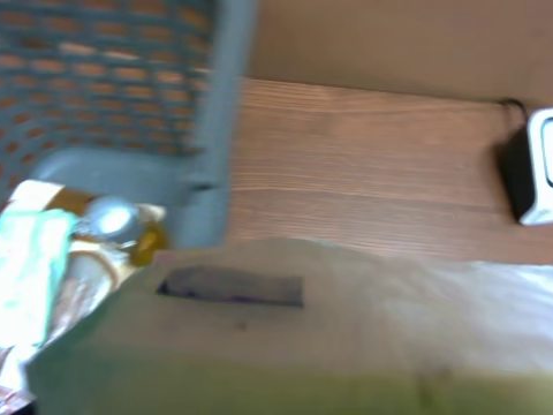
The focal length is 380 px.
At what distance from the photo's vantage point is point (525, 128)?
0.412m

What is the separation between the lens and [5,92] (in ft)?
1.192

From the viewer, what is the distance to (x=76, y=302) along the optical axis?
369 millimetres

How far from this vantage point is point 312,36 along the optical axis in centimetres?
46.1

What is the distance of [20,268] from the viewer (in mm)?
351

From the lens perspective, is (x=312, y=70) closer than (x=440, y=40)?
No

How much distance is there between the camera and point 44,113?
1.297 feet

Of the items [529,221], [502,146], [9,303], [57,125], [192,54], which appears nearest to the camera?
[192,54]

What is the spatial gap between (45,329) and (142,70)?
0.790 feet

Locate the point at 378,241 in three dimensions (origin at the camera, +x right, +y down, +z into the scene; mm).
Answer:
(125, 42, 450)

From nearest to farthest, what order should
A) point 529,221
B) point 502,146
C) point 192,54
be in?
point 192,54 < point 529,221 < point 502,146

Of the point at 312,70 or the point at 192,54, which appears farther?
the point at 312,70

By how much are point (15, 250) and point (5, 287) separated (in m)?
0.033

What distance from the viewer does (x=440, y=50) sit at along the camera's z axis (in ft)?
1.476

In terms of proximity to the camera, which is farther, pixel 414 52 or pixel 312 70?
pixel 312 70

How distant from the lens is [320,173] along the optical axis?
1.587ft

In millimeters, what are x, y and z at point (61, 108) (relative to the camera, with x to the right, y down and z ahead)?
(-212, -98, 386)

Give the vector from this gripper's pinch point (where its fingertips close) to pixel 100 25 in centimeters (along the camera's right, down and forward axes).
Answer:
(-13.6, -16.8, 19.1)

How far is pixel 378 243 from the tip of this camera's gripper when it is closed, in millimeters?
373

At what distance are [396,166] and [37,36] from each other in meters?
0.397

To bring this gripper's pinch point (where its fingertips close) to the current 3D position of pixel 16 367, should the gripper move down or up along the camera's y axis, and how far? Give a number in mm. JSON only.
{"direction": "down", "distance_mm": 105}

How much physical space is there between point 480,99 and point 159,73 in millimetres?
446

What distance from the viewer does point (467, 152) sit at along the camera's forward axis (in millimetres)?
491

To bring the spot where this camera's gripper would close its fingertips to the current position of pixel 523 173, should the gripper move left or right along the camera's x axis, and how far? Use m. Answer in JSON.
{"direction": "right", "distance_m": 0.291}

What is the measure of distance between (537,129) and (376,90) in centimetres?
21.5

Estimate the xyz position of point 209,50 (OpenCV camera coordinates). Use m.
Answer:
(-0.050, -0.118, 0.286)
